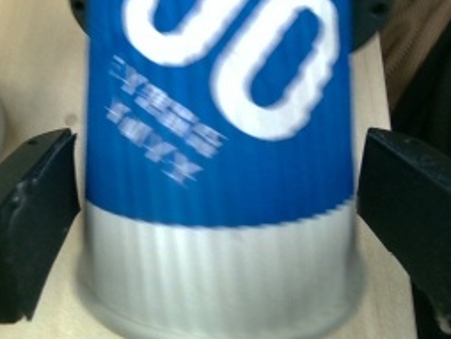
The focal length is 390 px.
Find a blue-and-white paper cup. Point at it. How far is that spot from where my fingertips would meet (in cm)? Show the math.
Where the fingertips would meet: at (212, 151), depth ≈ 11.4 cm
Blue-and-white paper cup: at (222, 258), depth ≈ 7.2 cm
Forward = object depth - fingertip depth = 7.2 - 11.4 = -4.2 cm
Right of the fingertips ≈ -0.1 cm
Down from the fingertips ≈ 1.7 cm
Straight-line distance = √(forward² + right² + down²) = √((-4.2)² + (-0.1)² + 1.7²) = 4.5 cm
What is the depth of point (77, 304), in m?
0.156
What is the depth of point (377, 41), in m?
0.197
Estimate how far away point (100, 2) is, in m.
0.080
